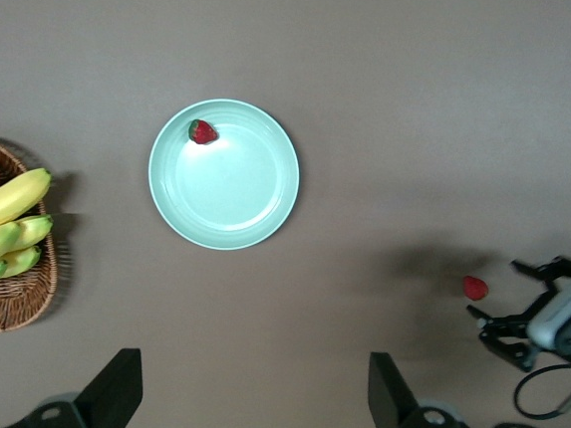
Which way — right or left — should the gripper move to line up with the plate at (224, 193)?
left

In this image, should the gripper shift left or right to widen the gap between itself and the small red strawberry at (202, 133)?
right

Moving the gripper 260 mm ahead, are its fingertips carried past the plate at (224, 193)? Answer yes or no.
No

